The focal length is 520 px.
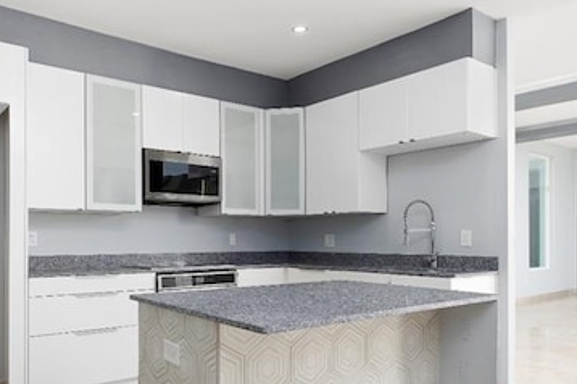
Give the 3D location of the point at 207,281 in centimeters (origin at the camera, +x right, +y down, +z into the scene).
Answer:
(-65, 71, 397)

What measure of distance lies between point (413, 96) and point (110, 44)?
238cm

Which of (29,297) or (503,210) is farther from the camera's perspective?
(503,210)

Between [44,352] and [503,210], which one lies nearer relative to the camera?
[44,352]

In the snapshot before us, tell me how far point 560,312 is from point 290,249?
452 cm

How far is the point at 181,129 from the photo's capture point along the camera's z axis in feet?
13.9

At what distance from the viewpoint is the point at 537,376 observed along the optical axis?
13.7ft

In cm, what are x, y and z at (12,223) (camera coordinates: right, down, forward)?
(-175, 19, 308)

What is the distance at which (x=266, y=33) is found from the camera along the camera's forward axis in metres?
4.25

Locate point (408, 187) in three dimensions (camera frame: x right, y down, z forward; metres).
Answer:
(0.97, -0.02, 4.42)

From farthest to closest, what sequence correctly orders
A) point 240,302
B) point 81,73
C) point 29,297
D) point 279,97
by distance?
1. point 279,97
2. point 81,73
3. point 29,297
4. point 240,302

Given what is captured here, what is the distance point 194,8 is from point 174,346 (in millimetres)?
2669

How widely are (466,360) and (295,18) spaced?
8.88ft

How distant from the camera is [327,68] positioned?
5.04 metres

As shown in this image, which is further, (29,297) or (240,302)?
(29,297)

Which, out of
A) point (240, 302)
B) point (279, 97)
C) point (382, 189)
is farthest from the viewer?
point (279, 97)

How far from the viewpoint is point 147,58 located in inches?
172

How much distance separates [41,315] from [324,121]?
285cm

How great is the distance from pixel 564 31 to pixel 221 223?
3.23m

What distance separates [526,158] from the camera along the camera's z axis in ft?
29.2

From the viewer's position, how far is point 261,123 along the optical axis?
488 cm

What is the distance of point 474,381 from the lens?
7.54ft

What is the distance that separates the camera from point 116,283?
3465mm
